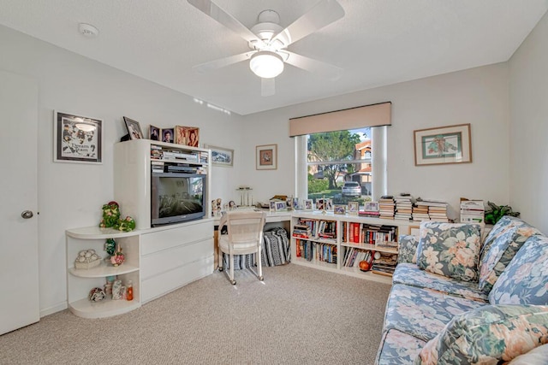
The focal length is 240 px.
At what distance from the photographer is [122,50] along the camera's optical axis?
223cm

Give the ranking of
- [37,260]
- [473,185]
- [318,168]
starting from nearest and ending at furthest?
[37,260] → [473,185] → [318,168]

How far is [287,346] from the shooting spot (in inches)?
67.6

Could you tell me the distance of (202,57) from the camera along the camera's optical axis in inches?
92.8

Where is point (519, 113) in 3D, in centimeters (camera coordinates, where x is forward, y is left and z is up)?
(222, -230, 65)

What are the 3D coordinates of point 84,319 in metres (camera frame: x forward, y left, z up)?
(2.09, 1.67, -1.21)

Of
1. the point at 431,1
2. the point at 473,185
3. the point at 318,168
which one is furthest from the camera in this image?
the point at 318,168

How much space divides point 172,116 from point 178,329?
2.54 m

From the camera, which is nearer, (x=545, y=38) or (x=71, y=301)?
(x=545, y=38)

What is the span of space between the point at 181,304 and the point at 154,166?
4.67 feet

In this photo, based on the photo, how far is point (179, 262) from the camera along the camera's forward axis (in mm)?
2680

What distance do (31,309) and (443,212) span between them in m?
4.02

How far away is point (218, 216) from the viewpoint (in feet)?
11.2

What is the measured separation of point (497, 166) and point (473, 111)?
2.11ft

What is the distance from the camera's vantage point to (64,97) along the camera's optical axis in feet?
7.42

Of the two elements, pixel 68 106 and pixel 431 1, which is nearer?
pixel 431 1

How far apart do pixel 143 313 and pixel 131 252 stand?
0.59 m

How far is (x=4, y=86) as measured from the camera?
1892 mm

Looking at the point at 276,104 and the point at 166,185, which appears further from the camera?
the point at 276,104

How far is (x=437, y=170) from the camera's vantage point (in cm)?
282

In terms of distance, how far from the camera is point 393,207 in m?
2.88

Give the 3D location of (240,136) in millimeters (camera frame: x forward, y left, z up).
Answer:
(4406, 628, 859)

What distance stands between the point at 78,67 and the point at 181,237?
78.8 inches
